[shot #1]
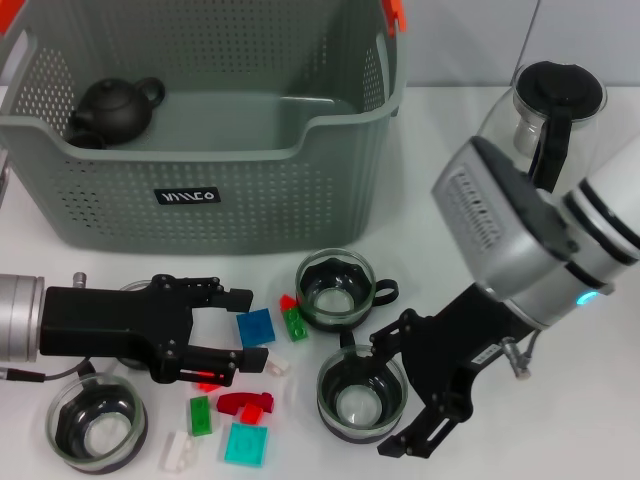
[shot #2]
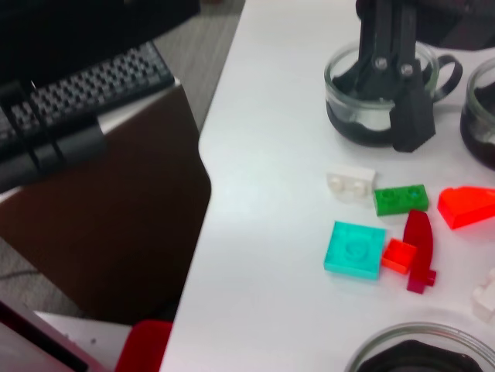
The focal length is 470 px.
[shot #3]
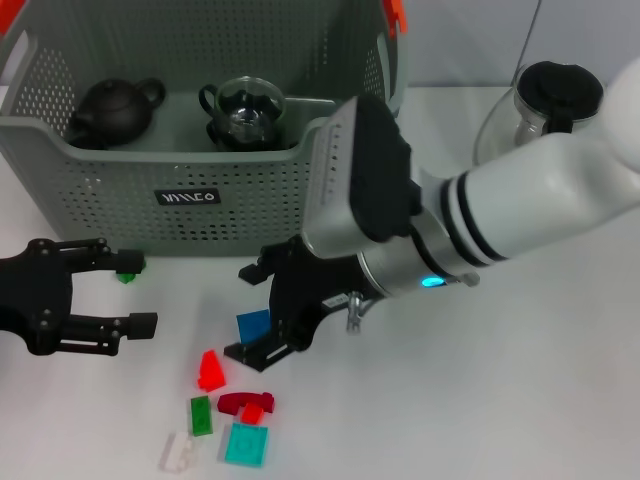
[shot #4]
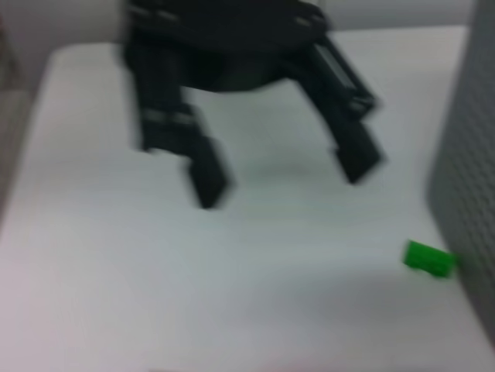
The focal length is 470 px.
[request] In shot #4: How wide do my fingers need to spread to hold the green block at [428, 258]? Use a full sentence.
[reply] In reality, the green block at [428, 258] is 1.7 cm wide.
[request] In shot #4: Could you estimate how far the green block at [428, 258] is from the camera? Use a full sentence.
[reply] The distance between the camera and the green block at [428, 258] comes out to 31.0 cm.
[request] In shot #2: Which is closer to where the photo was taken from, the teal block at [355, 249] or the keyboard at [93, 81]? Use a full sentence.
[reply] In the depth comparison of the teal block at [355, 249] and the keyboard at [93, 81], the closer one is the teal block.
